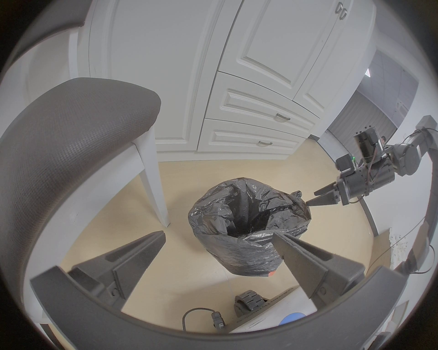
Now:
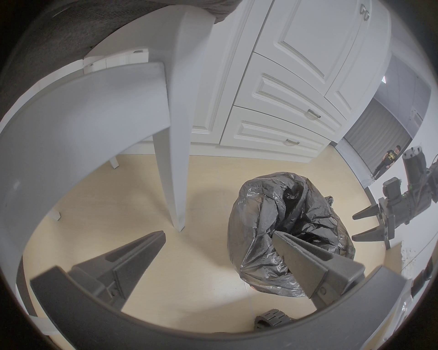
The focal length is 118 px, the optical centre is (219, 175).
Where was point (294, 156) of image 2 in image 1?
[270, 154]
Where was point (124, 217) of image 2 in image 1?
[120, 219]
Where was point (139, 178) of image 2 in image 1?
[130, 185]
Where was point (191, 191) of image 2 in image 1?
[175, 193]
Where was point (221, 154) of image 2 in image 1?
[200, 158]
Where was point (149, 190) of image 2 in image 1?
[139, 195]
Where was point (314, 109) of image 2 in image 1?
[282, 113]
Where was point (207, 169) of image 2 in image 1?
[188, 173]
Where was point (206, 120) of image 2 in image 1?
[182, 132]
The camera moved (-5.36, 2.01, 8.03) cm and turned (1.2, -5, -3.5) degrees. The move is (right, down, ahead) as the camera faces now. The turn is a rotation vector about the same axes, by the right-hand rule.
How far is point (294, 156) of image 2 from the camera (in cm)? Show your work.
Same point in image 1: (270, 154)
Lens distortion: too large to triangulate
Depth ≈ 70.1 cm
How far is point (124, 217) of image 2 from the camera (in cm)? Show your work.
Same point in image 1: (120, 219)
Lens distortion: too large to triangulate
Depth ≈ 30.9 cm
